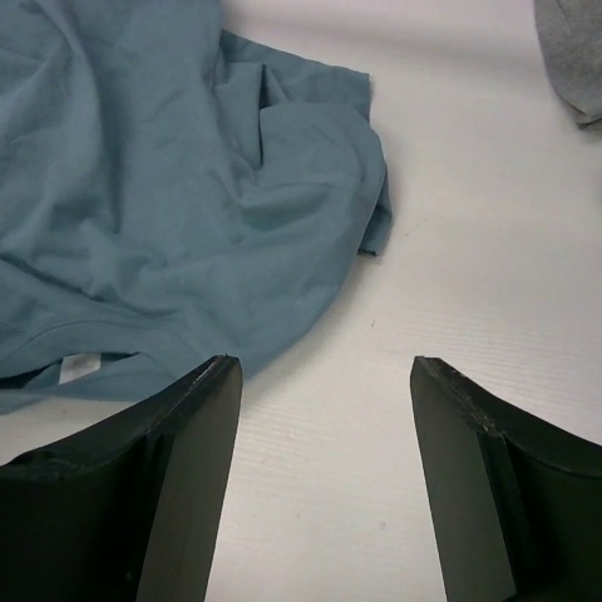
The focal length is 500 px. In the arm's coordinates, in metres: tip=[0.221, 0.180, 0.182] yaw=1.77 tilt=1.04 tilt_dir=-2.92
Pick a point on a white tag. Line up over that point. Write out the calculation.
White tag: pixel (82, 364)
Where the gripper would land: (337, 380)
Error right in the image ~ -0.172 m
Error up in the image ~ 0.010 m
Image right, in the arm's axes = (cos(yaw), sin(yaw)) = (cos(1.77), sin(1.77)) = (-0.198, 0.980)
Image up, in the arm's axes = (-sin(yaw), cos(yaw)) = (-0.980, -0.198)
Move = error right * image right + error up * image up = -0.172 * (-0.198, 0.980) + 0.010 * (-0.980, -0.198) = (0.024, -0.171) m
New position = tip + move = (0.221, 0.180) + (0.024, -0.171) = (0.245, 0.009) m
Length of the move = sqrt(0.024**2 + (-0.171)**2) = 0.173 m
Lined up before moving (within 0.02 m)? 0.173 >= 0.02, so no
